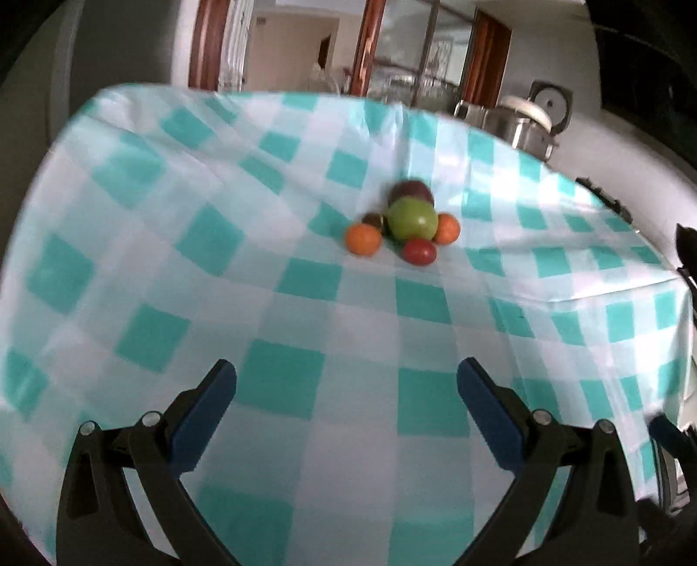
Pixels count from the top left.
whats closer to the camera the dark red fruit at column 412, row 190 or the checked tablecloth at column 288, row 383
Answer in JSON.
Answer: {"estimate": "checked tablecloth"}
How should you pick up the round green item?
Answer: Grip it gently around its sides.
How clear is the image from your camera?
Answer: The image is somewhat soft and grainy, but the main items are still easy to make out.
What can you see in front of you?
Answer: I see a cluster of colourful fruit-like items on a checked cloth, with a metal pot behind and my gripper fingers in front.
